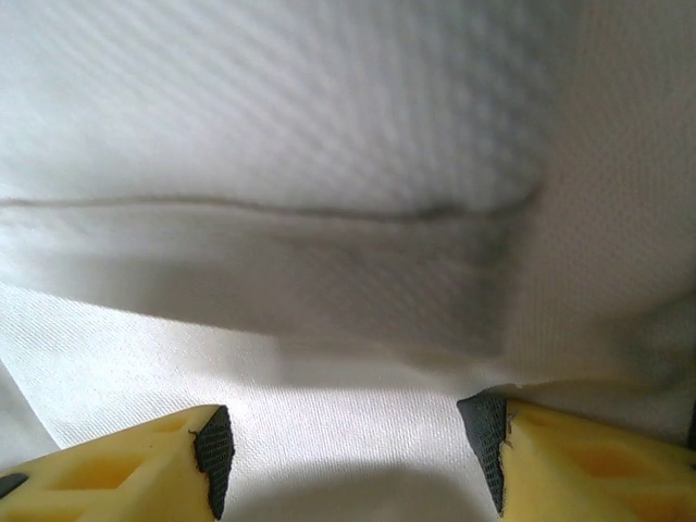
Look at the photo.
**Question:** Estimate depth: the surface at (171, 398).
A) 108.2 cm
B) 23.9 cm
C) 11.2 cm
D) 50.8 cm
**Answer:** C) 11.2 cm

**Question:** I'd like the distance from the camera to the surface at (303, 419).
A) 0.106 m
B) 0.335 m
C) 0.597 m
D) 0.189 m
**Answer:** A) 0.106 m

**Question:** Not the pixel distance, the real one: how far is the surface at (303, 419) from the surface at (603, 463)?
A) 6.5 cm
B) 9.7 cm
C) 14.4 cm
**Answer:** A) 6.5 cm

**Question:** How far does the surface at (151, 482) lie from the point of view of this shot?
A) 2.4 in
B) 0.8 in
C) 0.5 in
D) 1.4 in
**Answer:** A) 2.4 in

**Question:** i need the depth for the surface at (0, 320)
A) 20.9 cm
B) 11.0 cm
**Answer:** B) 11.0 cm

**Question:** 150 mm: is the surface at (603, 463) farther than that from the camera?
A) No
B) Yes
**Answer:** A) No

